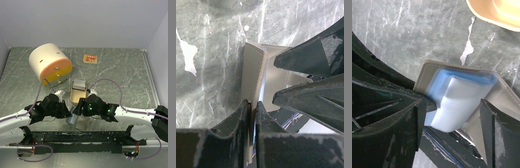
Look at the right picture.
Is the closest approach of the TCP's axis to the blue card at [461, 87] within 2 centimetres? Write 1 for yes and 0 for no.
1
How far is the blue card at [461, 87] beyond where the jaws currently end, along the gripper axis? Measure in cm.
Close to 1.8 centimetres.
